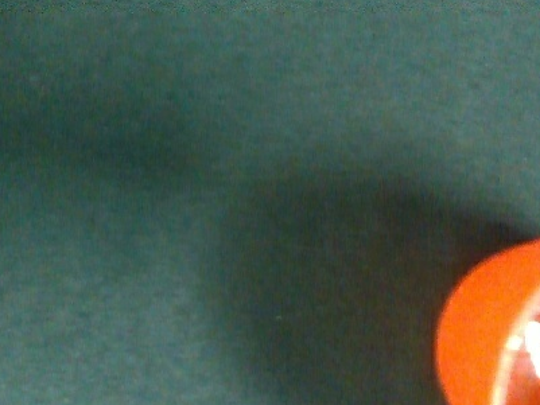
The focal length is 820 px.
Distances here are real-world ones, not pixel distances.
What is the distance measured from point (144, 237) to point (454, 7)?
0.104m

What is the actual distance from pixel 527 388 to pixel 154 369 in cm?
10.0

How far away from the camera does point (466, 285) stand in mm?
208

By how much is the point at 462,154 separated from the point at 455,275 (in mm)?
33

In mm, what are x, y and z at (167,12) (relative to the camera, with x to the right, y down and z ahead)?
(-28, -51, 222)

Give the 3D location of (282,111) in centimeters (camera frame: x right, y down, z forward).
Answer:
(0.3, -2.5, 22.2)

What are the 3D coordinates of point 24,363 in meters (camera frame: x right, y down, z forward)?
(-0.067, 0.044, 0.220)

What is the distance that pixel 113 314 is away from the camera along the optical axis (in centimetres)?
22.1

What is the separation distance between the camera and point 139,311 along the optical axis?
22.1 cm

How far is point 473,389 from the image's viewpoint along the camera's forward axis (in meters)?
0.159

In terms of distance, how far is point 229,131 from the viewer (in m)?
0.222

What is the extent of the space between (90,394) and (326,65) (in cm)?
11.0

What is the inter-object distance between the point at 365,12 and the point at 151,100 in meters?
0.062

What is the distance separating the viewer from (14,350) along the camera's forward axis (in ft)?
0.723

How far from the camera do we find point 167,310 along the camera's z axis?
0.221 metres

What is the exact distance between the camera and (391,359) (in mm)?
222

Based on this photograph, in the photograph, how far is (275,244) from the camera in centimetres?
22.2

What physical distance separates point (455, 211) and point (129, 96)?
93mm
